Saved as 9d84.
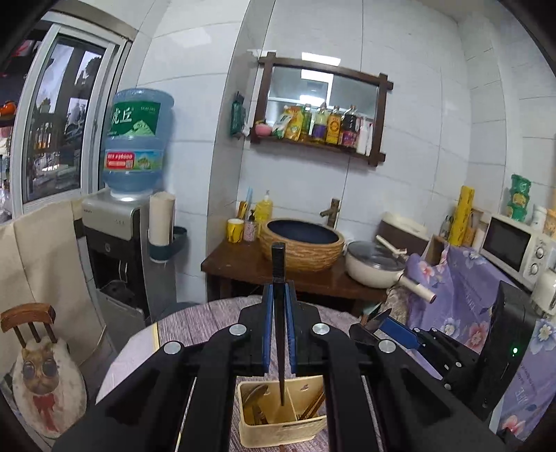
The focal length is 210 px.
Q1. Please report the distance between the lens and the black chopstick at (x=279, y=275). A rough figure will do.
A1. 128 millimeters

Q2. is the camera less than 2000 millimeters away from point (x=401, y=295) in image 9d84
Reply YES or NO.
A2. YES

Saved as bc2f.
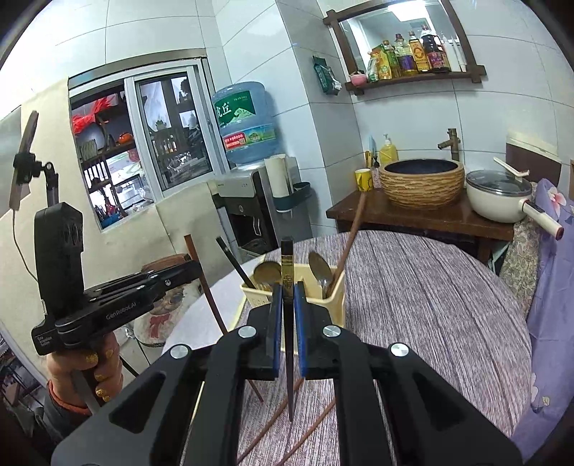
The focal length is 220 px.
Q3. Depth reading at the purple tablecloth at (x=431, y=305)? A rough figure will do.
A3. 348 millimeters

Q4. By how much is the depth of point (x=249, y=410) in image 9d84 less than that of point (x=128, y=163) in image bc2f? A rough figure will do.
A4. 700 millimeters

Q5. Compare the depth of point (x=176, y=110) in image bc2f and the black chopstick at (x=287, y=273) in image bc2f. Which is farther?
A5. Point (x=176, y=110) in image bc2f

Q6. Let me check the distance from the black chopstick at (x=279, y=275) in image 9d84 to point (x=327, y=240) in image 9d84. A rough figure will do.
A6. 923 millimeters

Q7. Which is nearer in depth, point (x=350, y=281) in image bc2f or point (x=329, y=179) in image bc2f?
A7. Point (x=350, y=281) in image bc2f

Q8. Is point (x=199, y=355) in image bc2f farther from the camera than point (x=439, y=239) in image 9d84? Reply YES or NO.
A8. NO

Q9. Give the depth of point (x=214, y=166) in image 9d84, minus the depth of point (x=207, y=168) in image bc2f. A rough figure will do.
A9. -323 millimeters

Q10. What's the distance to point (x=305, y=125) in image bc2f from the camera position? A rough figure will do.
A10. 905 millimeters

